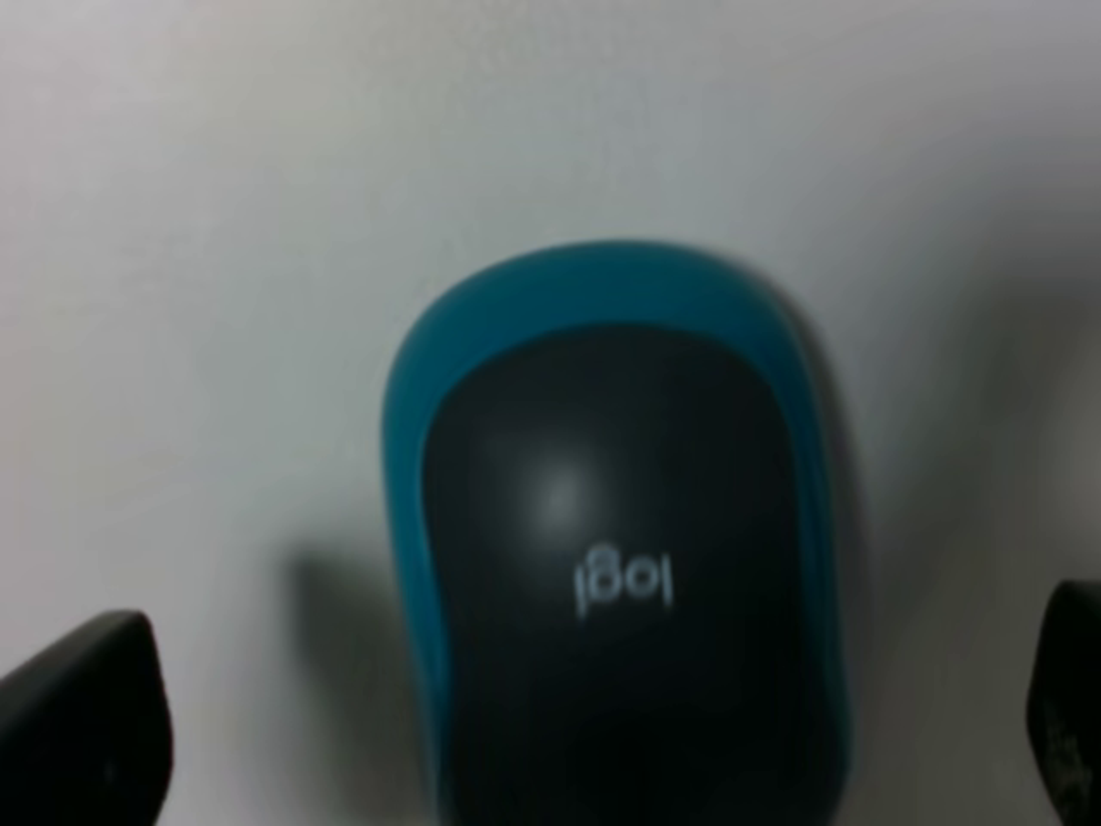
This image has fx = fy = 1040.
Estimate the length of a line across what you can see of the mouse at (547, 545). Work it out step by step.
Actual size ~ 5.4 cm
Endpoints: (394, 557), (831, 523)
Apparent size = sqrt((831 - 394)**2 + (557 - 523)**2) = 438 px
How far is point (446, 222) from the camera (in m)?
0.145
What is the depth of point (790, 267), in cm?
14.9
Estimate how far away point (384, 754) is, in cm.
16.5
